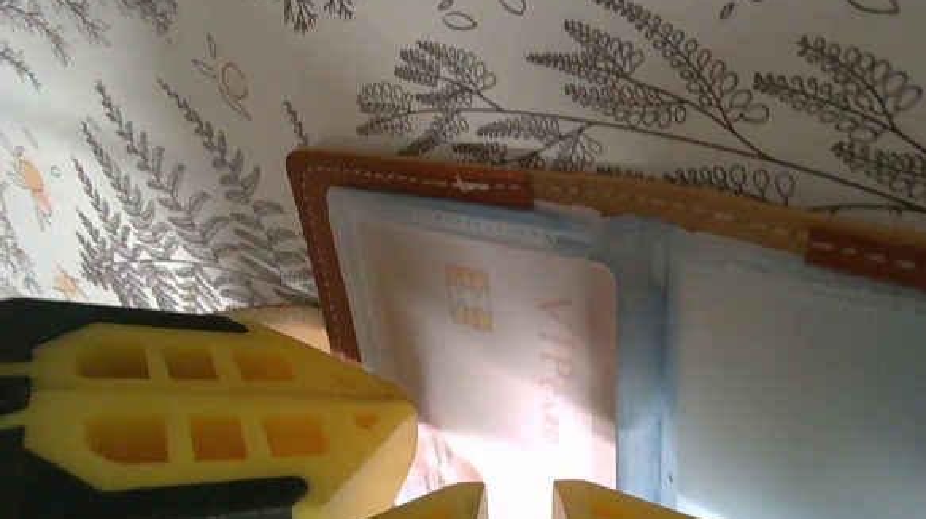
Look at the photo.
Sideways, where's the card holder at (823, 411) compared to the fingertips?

4.1 cm to the right.

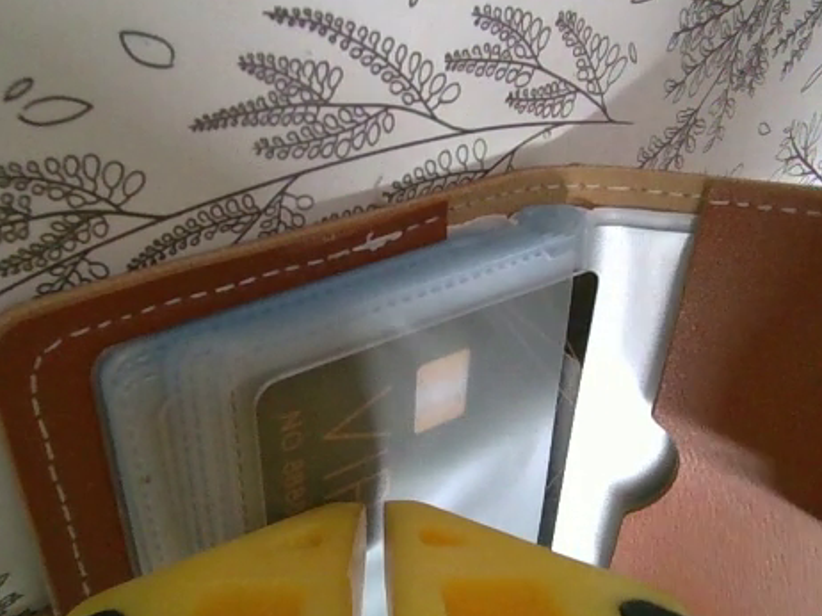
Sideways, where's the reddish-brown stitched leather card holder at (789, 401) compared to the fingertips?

6.4 cm to the right.

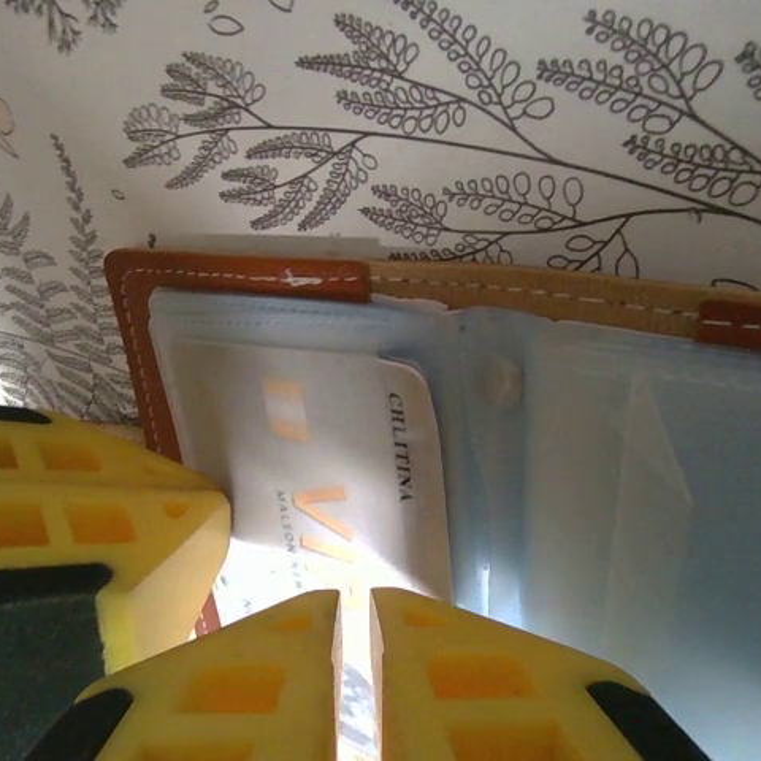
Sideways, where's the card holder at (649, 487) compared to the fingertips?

3.8 cm to the right.

